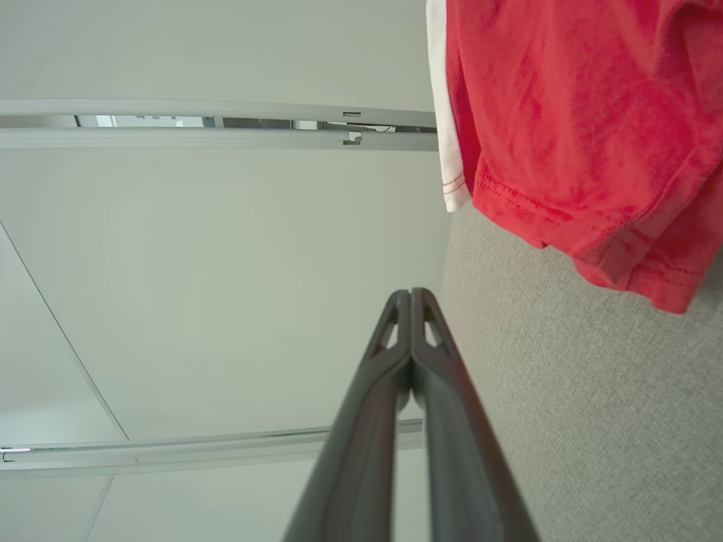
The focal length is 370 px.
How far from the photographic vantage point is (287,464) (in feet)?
4.05

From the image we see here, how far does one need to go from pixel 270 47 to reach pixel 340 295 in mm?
578

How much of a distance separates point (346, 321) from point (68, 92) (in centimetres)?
76.5

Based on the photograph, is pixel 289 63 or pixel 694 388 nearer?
pixel 694 388

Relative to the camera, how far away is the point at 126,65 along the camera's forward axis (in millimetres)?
685

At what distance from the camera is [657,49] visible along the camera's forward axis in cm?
8.8

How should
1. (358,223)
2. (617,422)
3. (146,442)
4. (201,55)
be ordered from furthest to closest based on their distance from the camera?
(146,442) → (358,223) → (201,55) → (617,422)

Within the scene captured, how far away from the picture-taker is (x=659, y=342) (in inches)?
5.99

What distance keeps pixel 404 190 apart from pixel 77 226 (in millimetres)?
713

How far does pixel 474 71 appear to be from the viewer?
164 mm

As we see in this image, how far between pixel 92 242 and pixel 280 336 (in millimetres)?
487

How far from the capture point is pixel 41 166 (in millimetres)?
769

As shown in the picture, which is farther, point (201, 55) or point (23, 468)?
point (23, 468)

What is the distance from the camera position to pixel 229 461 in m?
1.30

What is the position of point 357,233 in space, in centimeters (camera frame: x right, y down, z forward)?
(-0.9, -8.8, 89.9)

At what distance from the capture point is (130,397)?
3.803 feet

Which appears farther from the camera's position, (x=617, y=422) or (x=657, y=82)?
(x=617, y=422)

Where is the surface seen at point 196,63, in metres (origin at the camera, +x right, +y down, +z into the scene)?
(-0.295, -0.374, 0.688)

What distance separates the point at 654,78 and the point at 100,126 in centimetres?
88.2

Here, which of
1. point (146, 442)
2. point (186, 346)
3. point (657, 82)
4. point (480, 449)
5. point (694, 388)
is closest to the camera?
point (480, 449)

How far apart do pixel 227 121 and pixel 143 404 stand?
0.92m

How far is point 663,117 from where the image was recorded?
0.10 metres

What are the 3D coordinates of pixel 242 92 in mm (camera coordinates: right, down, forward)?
(-223, -338, 720)
